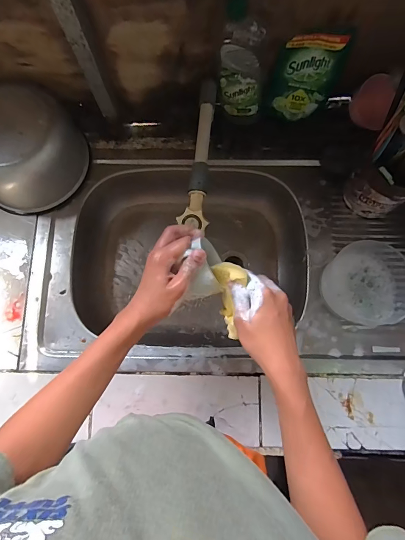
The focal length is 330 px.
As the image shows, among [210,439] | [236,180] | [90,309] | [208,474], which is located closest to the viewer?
[208,474]

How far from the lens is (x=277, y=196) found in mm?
738

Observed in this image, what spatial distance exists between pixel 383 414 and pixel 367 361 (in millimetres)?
92

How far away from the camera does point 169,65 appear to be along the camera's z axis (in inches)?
23.43

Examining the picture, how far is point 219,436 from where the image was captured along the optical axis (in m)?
0.350

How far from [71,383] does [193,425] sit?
0.471ft

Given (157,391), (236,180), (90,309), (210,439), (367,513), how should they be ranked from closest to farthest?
1. (210,439)
2. (157,391)
3. (90,309)
4. (236,180)
5. (367,513)

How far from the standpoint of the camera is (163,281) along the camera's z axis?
0.409m

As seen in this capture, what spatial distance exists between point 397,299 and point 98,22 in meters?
0.692

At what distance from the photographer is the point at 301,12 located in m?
0.522

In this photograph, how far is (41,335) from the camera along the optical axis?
611 mm

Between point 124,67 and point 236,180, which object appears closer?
point 124,67

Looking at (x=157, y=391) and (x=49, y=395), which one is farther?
(x=157, y=391)

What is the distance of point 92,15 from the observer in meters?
0.502

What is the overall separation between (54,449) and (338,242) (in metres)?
0.625

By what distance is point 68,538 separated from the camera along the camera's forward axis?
0.168 m

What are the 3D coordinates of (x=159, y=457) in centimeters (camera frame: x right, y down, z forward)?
(-3.5, 15.3, 26.5)

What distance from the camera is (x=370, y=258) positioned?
64.3 centimetres

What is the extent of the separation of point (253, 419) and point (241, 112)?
0.579 meters

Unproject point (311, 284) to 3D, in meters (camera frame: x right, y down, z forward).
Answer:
(0.213, 0.030, 0.658)

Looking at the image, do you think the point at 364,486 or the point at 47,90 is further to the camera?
the point at 364,486

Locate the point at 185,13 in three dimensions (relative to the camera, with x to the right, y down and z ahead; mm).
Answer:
(-26, -384, 505)

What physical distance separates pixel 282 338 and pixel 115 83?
0.565 metres
